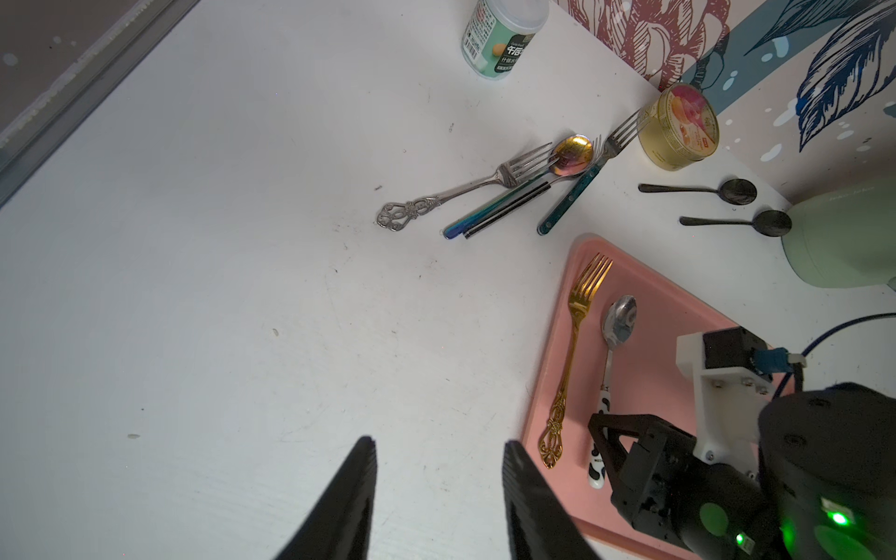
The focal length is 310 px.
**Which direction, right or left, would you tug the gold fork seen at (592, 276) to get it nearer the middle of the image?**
left

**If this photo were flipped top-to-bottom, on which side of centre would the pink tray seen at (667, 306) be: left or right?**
right

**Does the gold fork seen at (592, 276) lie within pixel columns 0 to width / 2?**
no

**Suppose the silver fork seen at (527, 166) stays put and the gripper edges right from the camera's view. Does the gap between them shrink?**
yes

